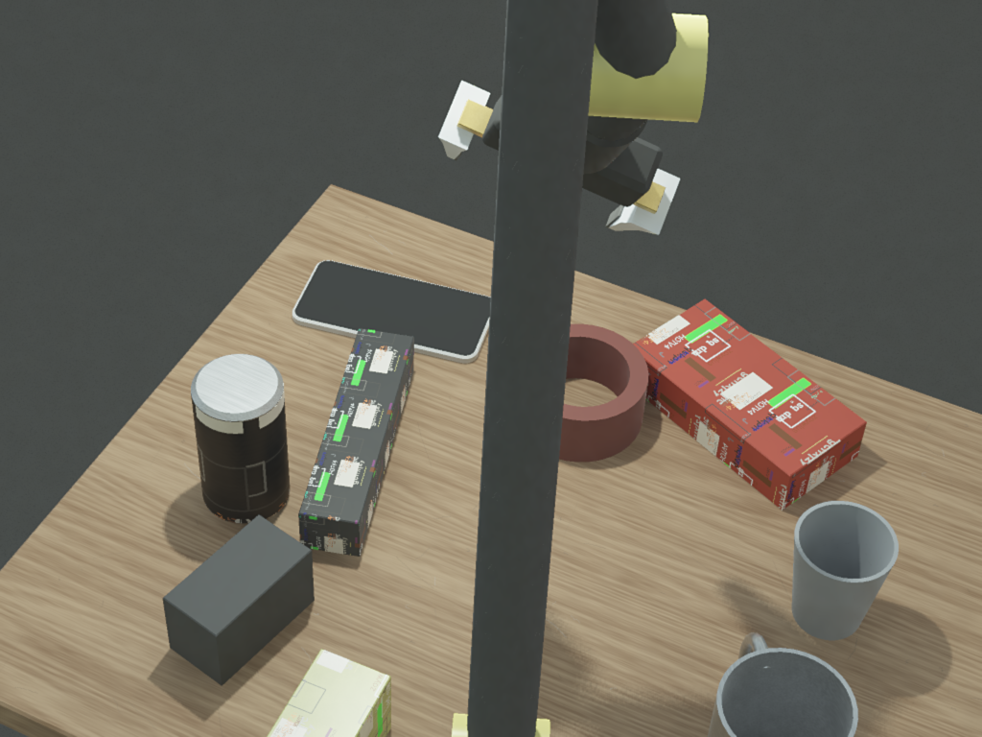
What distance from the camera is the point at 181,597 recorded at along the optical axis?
126.7 cm

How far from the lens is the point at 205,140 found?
10.123ft

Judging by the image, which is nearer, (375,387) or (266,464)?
(266,464)

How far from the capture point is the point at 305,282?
1.574 m

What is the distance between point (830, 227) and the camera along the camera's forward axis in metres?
2.992

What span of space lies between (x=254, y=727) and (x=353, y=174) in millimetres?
1862

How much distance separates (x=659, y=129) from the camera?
315.2 cm

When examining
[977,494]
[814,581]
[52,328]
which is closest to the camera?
[814,581]

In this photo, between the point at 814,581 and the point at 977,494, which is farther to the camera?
the point at 977,494

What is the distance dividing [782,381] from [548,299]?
56.6 cm

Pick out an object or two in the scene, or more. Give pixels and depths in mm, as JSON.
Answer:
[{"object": "can", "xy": [241, 438], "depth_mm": 1316}, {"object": "mug", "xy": [782, 696], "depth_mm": 1234}]

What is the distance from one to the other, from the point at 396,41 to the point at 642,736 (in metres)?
2.204

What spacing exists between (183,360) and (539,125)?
697mm

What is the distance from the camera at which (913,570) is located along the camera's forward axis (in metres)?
1.383

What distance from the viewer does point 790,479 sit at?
1.393 metres

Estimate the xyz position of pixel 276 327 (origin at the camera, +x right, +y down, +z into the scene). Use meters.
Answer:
(-0.177, -0.034, 1.535)

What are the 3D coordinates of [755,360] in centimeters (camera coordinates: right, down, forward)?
(21.0, -0.6, 147.2)

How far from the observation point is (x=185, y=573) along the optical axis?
1356 millimetres
